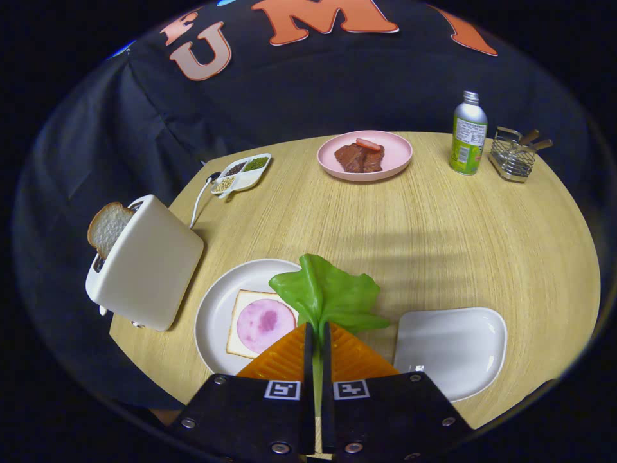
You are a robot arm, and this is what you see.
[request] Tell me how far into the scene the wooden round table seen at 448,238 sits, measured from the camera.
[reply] About 245 mm.
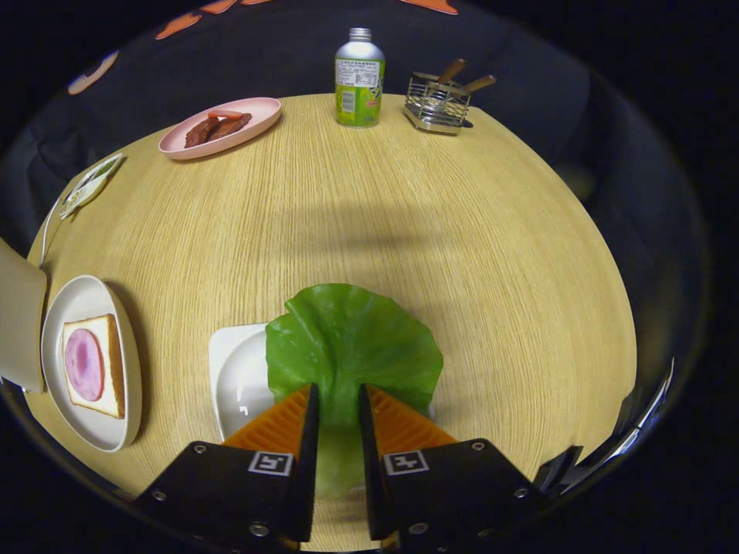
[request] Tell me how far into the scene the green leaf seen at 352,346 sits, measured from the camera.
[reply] About 143 mm.
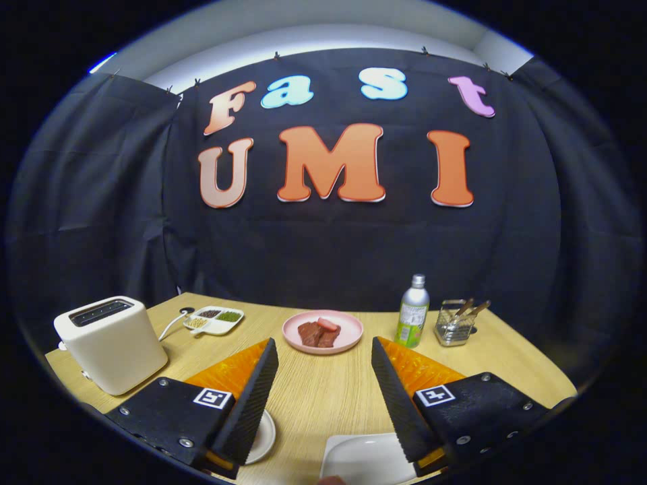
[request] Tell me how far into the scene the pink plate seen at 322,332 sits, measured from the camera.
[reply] About 484 mm.
